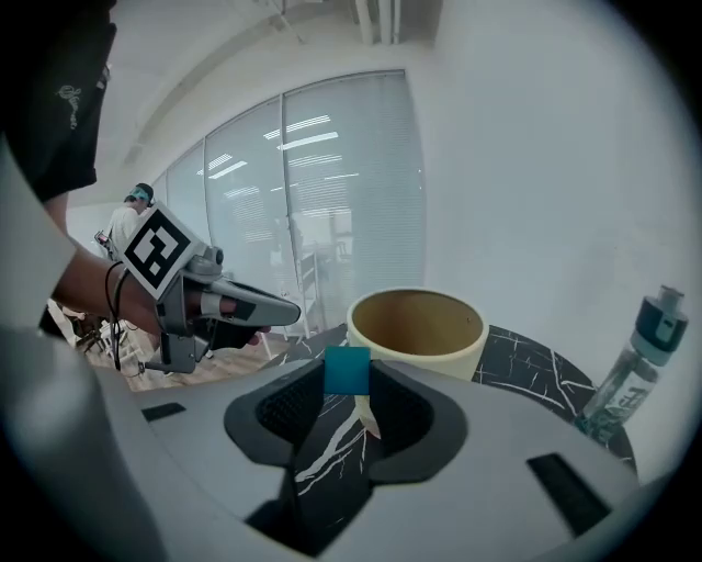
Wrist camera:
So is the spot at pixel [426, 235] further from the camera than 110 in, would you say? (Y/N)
N
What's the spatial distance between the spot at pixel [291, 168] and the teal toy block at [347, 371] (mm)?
1623 mm
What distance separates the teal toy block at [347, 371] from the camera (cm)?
The depth is 10.8 cm.
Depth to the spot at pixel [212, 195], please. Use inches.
Somewhere near 58.8 in.
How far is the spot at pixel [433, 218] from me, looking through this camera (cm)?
Roughly 111.1 cm.
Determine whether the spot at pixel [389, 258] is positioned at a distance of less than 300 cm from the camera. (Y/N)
Y
